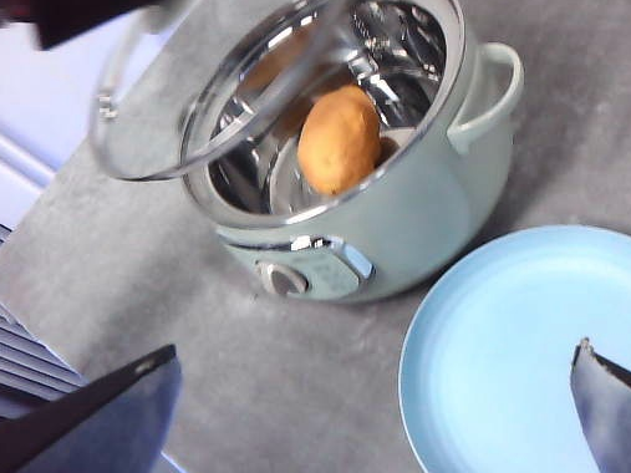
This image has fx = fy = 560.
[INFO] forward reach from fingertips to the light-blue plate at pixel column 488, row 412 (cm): 19
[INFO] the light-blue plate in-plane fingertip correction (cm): right 7, down 16
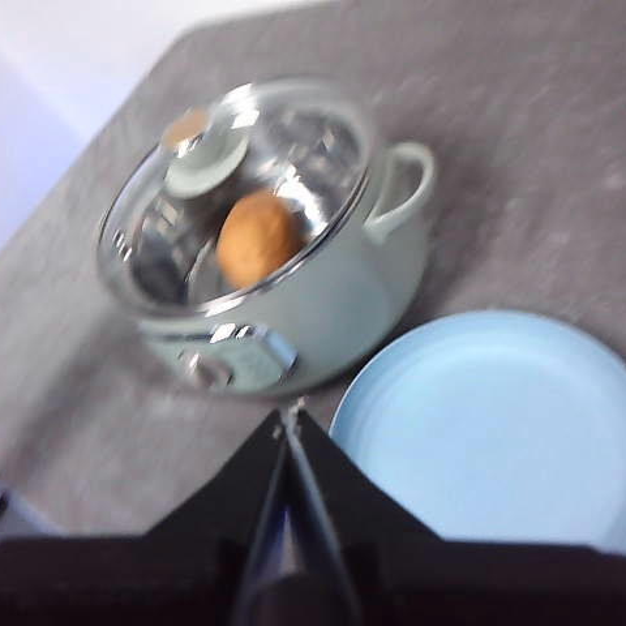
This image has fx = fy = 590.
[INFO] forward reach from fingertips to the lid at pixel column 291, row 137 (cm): 39
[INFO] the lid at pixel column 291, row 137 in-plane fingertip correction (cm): right 0, up 3
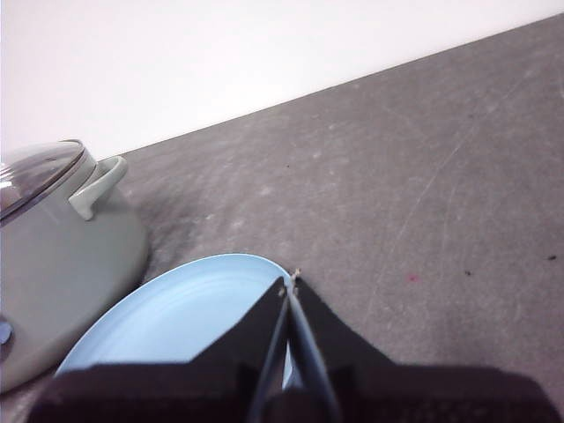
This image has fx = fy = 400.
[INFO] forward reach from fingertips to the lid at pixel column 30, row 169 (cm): 31
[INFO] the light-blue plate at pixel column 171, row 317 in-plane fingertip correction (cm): left 10, down 14
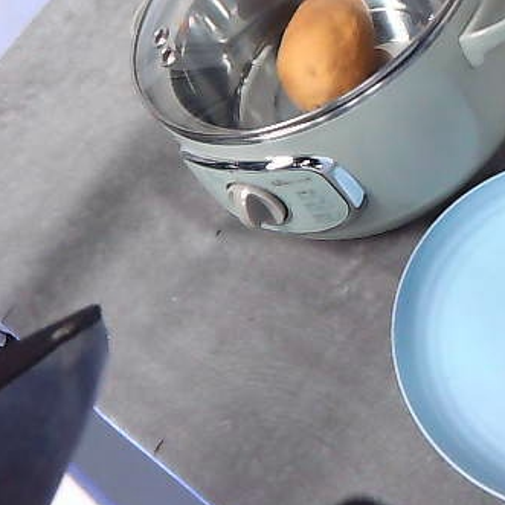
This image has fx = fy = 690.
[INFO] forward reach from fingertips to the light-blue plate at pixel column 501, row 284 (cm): 25
